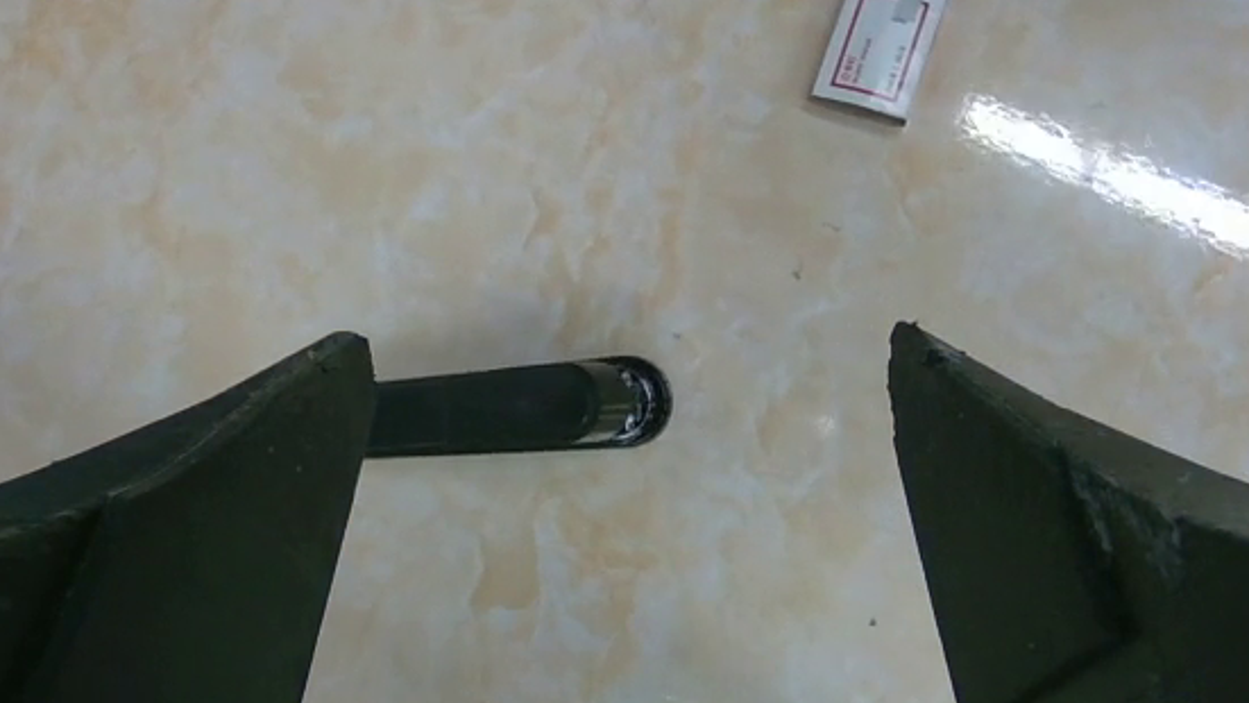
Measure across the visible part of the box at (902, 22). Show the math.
Physical size ≈ 3.8 cm
Edge pixels: (843, 2), (935, 34)
Size in pixels = √((935 − 843)² + (34 − 2)²) = 97 px
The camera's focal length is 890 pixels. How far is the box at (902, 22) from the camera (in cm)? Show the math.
Distance from the camera = focal length × physical size ÷ size in pixels = 890 × 3.8 ÷ 97 = 34.9 cm
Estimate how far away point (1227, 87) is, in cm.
32.8
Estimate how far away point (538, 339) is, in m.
0.376
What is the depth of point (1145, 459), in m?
0.089
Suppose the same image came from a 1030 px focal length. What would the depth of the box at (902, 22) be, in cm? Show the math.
Distance from the camera = focal length × physical size ÷ size in pixels = 1030 × 3.8 ÷ 97 = 40.4 cm
